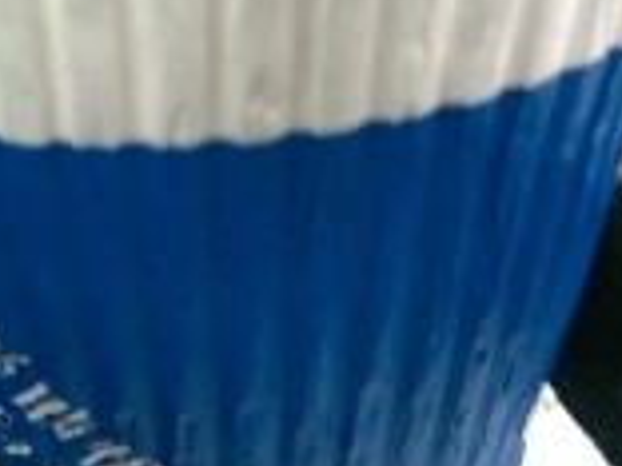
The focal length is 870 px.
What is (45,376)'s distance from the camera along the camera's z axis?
63 millimetres

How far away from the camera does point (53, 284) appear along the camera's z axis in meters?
0.058

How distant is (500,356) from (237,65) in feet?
0.124

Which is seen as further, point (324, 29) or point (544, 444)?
point (544, 444)

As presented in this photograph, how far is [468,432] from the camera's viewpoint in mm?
80

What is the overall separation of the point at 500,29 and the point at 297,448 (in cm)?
3.5

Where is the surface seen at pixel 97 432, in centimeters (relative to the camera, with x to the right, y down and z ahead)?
(-1.7, 1.6, 6.7)

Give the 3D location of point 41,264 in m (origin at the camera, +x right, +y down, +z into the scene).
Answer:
(-0.018, 0.002, 0.057)

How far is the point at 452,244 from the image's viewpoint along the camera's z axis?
64 mm

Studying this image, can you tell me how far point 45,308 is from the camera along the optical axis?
0.059 metres

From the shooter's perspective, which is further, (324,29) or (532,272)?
(532,272)

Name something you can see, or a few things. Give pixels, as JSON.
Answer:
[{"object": "blue band", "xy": [213, 372]}]

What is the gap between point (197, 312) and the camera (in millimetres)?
64

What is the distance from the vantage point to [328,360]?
0.066 metres

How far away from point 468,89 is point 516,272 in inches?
0.77

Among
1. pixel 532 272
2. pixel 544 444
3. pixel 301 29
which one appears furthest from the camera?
pixel 544 444

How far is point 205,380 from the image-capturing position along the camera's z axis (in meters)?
0.064
